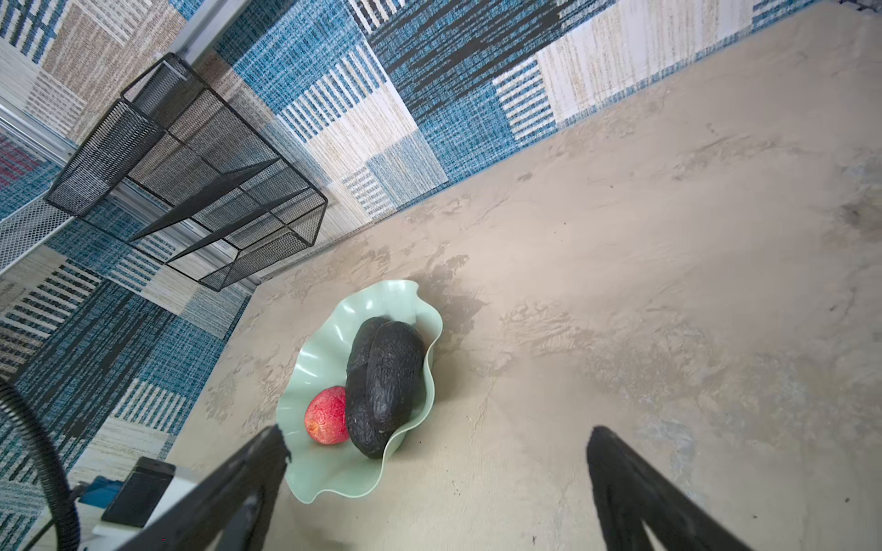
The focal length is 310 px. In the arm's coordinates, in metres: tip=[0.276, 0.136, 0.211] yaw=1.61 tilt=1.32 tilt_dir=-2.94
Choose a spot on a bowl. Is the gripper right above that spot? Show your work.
Bowl: at (335, 469)
Spot straight below the gripper: (586, 540)
Gap right in the image ≈ -0.217 m
Gap up in the image ≈ 0.065 m
Image right, in the arm's axes = (cos(yaw), sin(yaw)) = (cos(1.61), sin(1.61)) = (-0.039, 0.999)
Image up, in the arm's axes = (-sin(yaw), cos(yaw)) = (-0.999, -0.039)
Move = gap right × image right + gap up × image up = -0.217 × (-0.039, 0.999) + 0.065 × (-0.999, -0.039) = (-0.056, -0.219) m
Target = tip + move = (0.276, 0.136) + (-0.056, -0.219) = (0.220, -0.083) m
Distance to move = √((-0.056)² + (-0.219)²) = 0.226 m
Lined up (within 0.02 m)? 0.226 ≥ 0.02, so no
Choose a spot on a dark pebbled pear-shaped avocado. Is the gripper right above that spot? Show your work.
Dark pebbled pear-shaped avocado: at (356, 360)
Spot straight below the gripper: (586, 540)
Gap right in the image ≈ -0.199 m
Gap up in the image ≈ 0.168 m
Image right, in the arm's axes = (cos(yaw), sin(yaw)) = (cos(1.61), sin(1.61)) = (-0.039, 0.999)
Image up, in the arm's axes = (-sin(yaw), cos(yaw)) = (-0.999, -0.039)
Move = gap right × image right + gap up × image up = -0.199 × (-0.039, 0.999) + 0.168 × (-0.999, -0.039) = (-0.160, -0.205) m
Target = tip + move = (0.276, 0.136) + (-0.160, -0.205) = (0.116, -0.069) m
Distance to move = √((-0.160)² + (-0.205)²) = 0.260 m
Lined up (within 0.02 m)? 0.260 ≥ 0.02, so no
